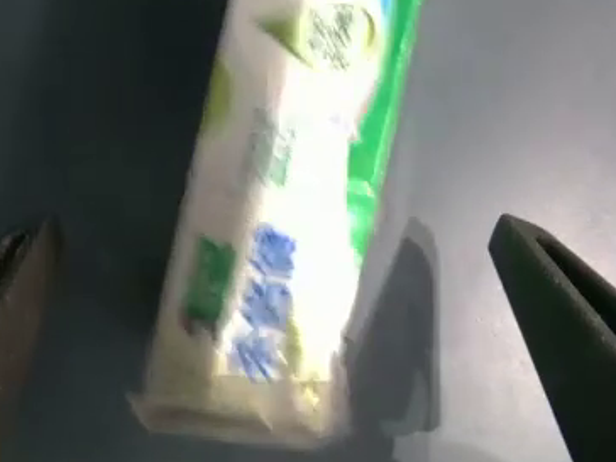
Operator: What is the distance between the camera and the surface at (383,412) in centimetres?
Robot: 14.4 cm
Operator: Tell me the distance from the viewpoint to the surface at (598,232). (Unit: centimetres)
Robot: 15.7 cm
Operator: Is distance camera to the surface at (193,107) smaller than 7 cm? (yes/no)
Robot: no
